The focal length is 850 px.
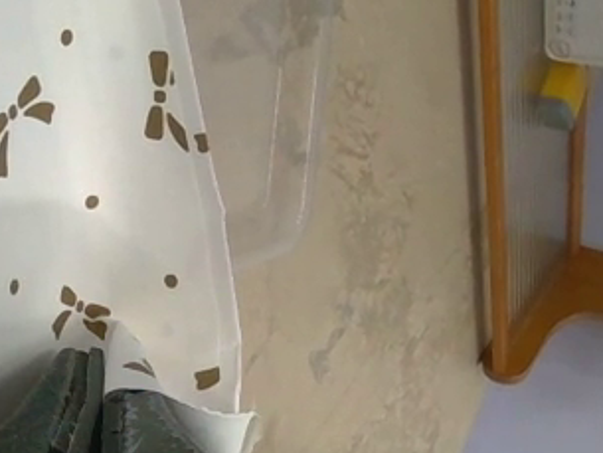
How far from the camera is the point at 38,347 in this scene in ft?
0.414

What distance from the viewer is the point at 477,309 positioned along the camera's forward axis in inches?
31.26

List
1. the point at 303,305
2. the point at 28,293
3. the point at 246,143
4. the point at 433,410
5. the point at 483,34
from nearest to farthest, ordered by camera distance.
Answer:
1. the point at 28,293
2. the point at 246,143
3. the point at 303,305
4. the point at 483,34
5. the point at 433,410

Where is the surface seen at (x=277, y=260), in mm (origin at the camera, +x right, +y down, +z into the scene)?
(-16, 19, 495)

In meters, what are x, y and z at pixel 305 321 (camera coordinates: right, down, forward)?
(0.000, 0.059, 0.541)

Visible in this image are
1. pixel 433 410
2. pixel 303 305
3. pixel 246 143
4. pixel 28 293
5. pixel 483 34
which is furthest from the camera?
pixel 433 410

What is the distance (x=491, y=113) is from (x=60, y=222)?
55.0 cm

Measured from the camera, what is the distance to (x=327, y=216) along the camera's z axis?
20.84 inches

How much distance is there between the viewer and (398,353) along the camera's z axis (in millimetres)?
673

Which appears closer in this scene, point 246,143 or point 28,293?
point 28,293

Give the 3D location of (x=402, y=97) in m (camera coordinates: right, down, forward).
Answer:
(0.062, -0.083, 0.571)

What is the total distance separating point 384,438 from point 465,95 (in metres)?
0.273

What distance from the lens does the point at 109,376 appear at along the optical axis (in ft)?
0.414

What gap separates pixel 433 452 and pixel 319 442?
0.234 meters

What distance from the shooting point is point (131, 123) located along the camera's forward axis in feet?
0.445

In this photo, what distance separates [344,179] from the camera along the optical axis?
0.535 m

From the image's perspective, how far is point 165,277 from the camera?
5.63 inches

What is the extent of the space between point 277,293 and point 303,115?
10.5cm

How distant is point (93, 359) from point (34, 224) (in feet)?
0.077

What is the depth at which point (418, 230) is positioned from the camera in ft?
2.118

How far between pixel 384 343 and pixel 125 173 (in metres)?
0.529

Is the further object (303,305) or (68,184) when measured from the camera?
(303,305)
